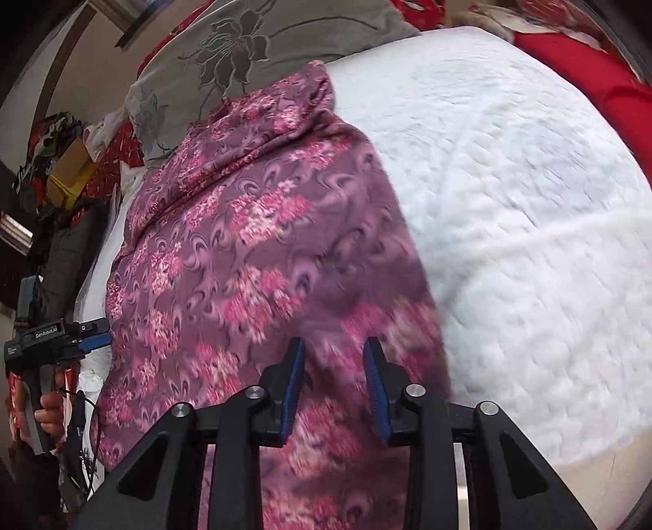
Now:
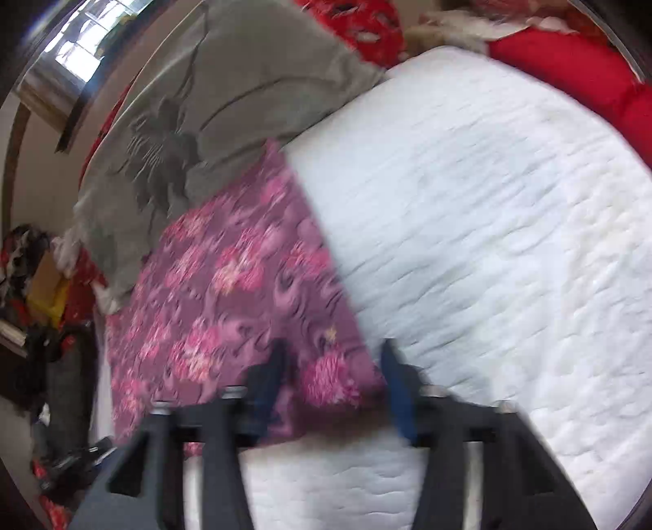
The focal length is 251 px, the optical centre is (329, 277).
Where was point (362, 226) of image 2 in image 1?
[368, 94]
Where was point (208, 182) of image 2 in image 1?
[266, 73]
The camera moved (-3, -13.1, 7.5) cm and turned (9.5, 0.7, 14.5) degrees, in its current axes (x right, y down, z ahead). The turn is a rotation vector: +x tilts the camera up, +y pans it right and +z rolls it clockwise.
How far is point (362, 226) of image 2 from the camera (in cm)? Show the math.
Same point in image 1: (368, 94)
Lens distortion: too large to triangulate
Estimated depth: about 17.6 cm
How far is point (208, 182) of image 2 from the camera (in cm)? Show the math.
Same point in image 1: (266, 73)
Lens distortion: too large to triangulate
Estimated depth: about 28.9 cm
